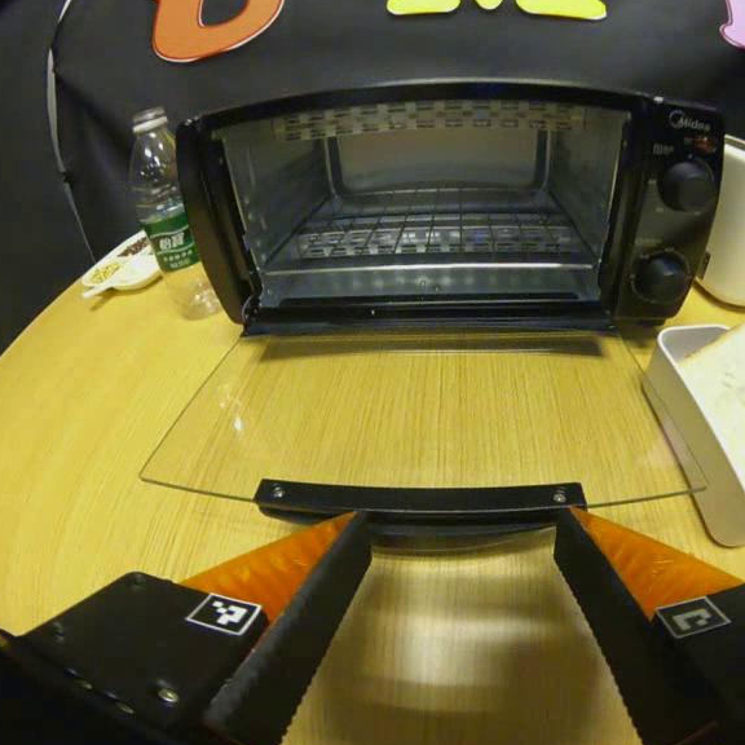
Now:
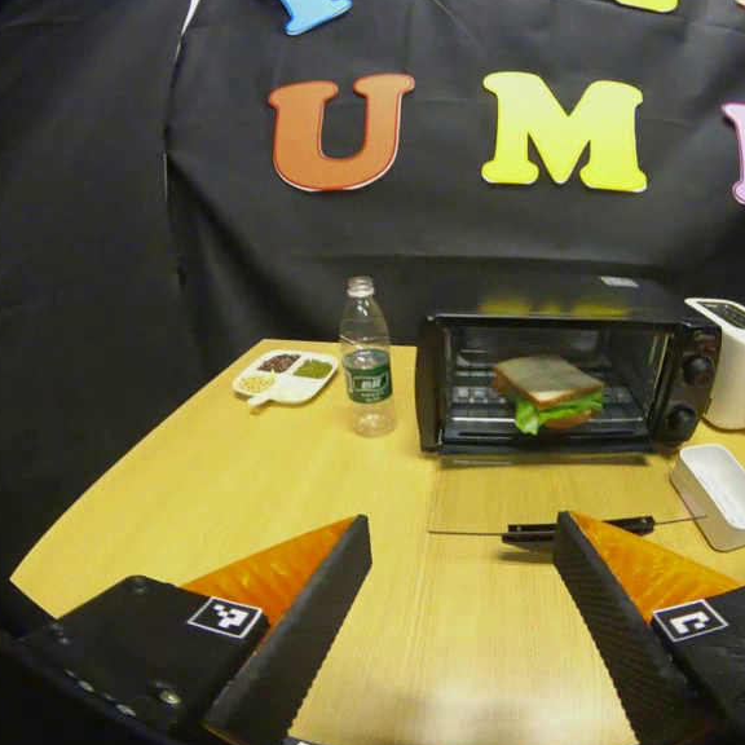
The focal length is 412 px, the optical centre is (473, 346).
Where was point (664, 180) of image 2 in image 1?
[629, 10]
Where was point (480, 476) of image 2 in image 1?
[314, 369]
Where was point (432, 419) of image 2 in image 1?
[231, 279]
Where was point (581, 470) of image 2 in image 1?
[485, 359]
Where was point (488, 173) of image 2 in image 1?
[395, 6]
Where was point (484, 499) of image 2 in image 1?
[308, 410]
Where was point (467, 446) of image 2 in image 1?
[296, 322]
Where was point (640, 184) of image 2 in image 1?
[598, 11]
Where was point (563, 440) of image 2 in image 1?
[457, 309]
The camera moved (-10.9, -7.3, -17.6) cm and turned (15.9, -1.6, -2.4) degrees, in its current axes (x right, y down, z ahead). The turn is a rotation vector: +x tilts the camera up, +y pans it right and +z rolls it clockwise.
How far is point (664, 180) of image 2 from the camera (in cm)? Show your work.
In image 1: (629, 10)
Lens distortion: too large to triangulate
Depth ≈ 71.0 cm
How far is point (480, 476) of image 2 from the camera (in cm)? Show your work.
In image 1: (314, 369)
Lens distortion: too large to triangulate
Depth ≈ 43.0 cm
